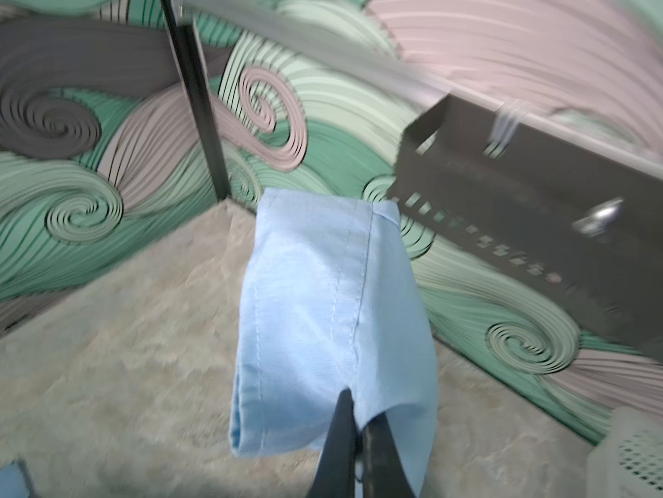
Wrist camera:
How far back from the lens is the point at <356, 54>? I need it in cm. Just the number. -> 33.7
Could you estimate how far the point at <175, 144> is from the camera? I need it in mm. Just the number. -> 615
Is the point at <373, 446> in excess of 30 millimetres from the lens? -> yes
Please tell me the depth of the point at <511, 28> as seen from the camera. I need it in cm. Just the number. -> 24.2
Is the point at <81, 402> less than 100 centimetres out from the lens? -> yes
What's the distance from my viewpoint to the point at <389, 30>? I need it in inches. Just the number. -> 12.2
